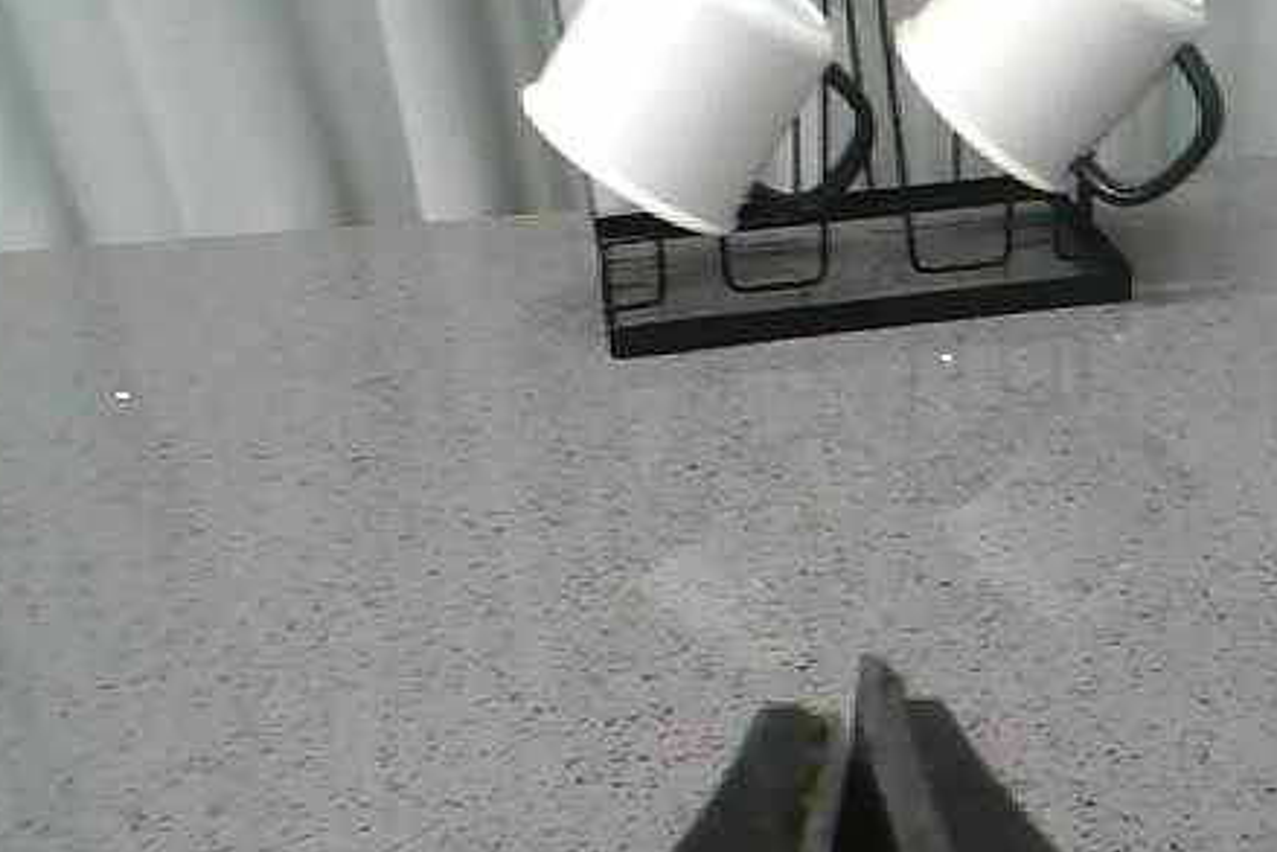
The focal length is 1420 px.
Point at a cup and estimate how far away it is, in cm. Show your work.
Pixel: (696, 53)
Edges: (579, 9), (853, 174)
Size in pixels = sqrt((853 - 579)^2 + (174 - 9)^2) = 320 px
Physical size: about 12.3 cm
Distance = focal length * physical size / size in pixels = 1420 * 12.3 / 320 = 54.6 cm
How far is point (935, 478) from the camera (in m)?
0.495
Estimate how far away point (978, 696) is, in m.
0.395
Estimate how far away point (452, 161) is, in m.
0.721
